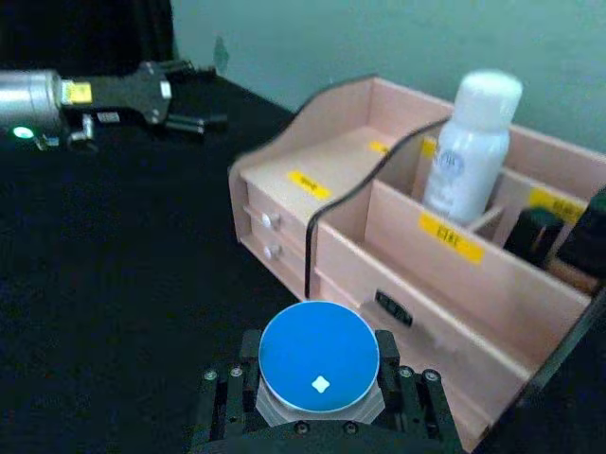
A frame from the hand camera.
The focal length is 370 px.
[request] Sanity check: how long is the bottle at (474, 139) really?
[reply] around 9.7 centimetres
[request] Planning a pinch grasp: is the bottle at (474, 139) narrower than the 8 centimetres finger gap? Write 1 for yes and 0 for no.
[reply] 1
